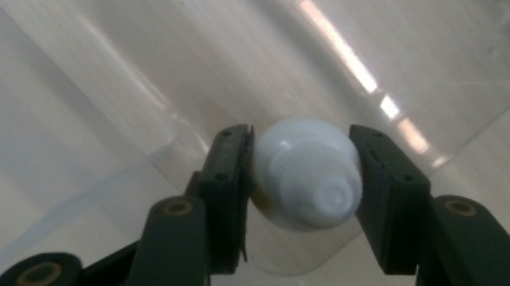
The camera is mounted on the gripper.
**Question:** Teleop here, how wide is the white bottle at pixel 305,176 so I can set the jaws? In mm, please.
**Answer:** About 27 mm

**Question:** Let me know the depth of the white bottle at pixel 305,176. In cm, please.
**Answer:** About 7.7 cm

